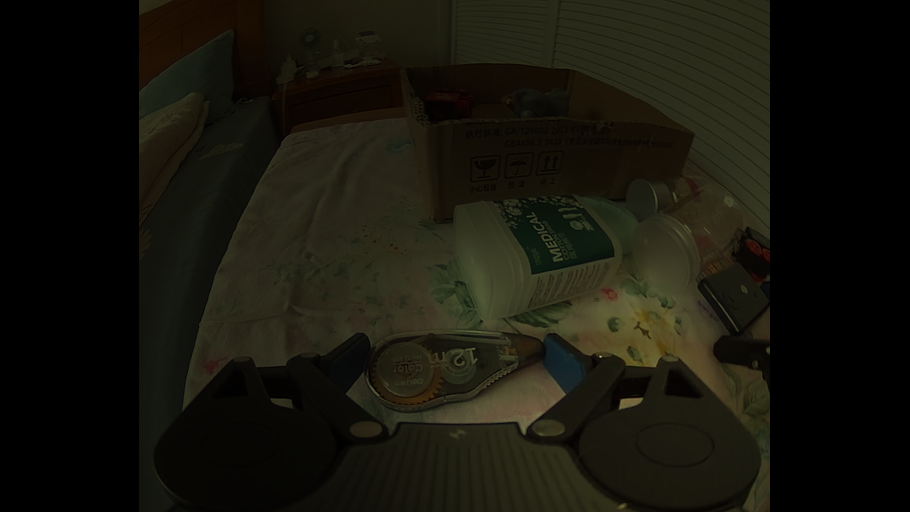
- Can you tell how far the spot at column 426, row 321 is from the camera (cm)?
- 16.7 centimetres.
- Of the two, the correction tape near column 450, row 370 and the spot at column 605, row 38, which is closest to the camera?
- The correction tape near column 450, row 370.
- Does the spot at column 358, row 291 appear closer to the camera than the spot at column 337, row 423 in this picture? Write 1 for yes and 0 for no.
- 0
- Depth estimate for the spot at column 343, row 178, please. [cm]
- 27.4 centimetres.
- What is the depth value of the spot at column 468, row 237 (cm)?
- 16.5 centimetres.
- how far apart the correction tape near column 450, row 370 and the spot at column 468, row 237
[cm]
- 6.9 centimetres.
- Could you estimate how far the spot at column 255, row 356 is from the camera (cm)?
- 14.6 centimetres.
